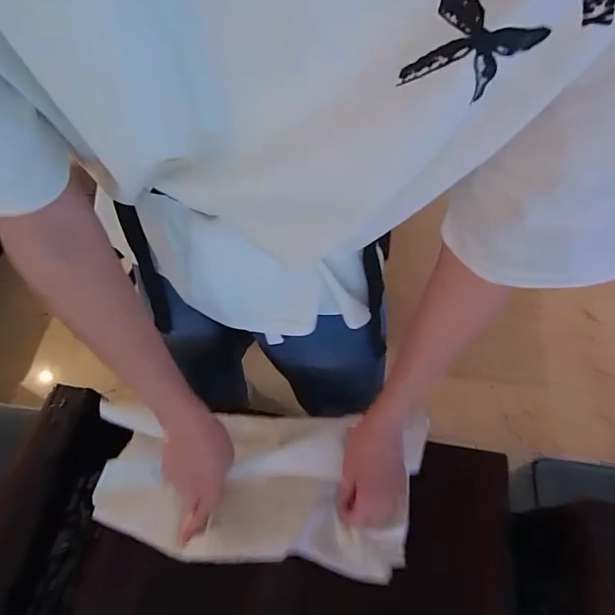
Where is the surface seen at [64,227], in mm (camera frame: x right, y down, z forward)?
(-165, -54, 286)

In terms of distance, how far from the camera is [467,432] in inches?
36.09

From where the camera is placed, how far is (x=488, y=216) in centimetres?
25.5

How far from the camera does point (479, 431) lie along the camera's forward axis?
91.6 centimetres

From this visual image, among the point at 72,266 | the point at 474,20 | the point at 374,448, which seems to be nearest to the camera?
the point at 474,20

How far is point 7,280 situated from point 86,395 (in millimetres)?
1281

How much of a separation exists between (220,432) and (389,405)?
0.181 m

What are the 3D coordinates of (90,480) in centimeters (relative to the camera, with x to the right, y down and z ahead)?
(-31.2, 24.9, 60.6)

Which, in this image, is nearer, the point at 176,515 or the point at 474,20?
the point at 474,20

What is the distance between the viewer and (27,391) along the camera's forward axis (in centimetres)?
123.2

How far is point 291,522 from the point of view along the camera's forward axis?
1.530 feet

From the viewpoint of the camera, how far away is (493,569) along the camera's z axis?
438 millimetres

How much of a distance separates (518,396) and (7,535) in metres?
1.185

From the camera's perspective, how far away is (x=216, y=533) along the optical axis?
18.37 inches

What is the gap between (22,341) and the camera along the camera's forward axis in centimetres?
151.2

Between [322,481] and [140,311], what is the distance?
11.64 inches

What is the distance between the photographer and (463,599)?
1.462 ft

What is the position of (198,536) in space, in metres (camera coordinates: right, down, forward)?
(-0.121, 0.255, 0.469)

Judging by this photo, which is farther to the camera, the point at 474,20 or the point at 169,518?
the point at 169,518

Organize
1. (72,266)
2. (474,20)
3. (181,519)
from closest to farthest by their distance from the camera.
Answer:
(474,20) < (72,266) < (181,519)

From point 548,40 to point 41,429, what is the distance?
1.967ft

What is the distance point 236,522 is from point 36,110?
431mm

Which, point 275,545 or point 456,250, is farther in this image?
point 275,545
